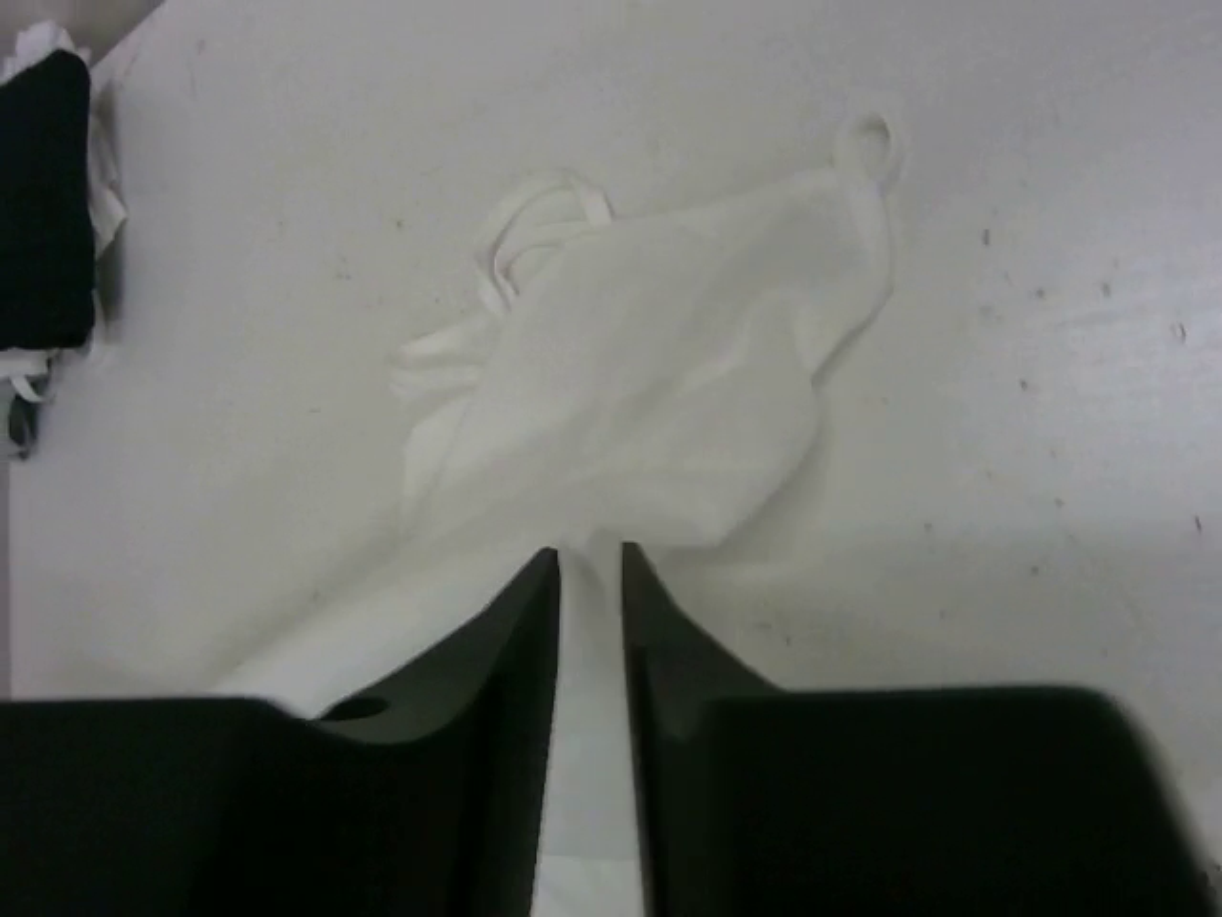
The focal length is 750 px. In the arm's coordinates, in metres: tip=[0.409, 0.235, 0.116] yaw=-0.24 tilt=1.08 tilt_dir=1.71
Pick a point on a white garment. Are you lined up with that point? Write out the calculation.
White garment: pixel (625, 400)
Spot straight below the gripper: (778, 549)
Offset right in the picture ≈ -0.051 m
Offset up in the picture ≈ 0.050 m
Picture right, in the arm's axes = (cos(yaw), sin(yaw)) = (cos(-0.24), sin(-0.24)) = (0.971, -0.238)
Picture up, in the arm's axes = (-sin(yaw), cos(yaw)) = (0.238, 0.971)
Move = offset right × picture right + offset up × picture up = -0.051 × (0.971, -0.238) + 0.050 × (0.238, 0.971) = (-0.038, 0.061) m
Target = tip + move = (0.409, 0.235) + (-0.038, 0.061) = (0.371, 0.296) m
Length of the move = √((-0.038)² + 0.061²) = 0.072 m
Lined up (within 0.02 m)? 0.072 ≥ 0.02, so no
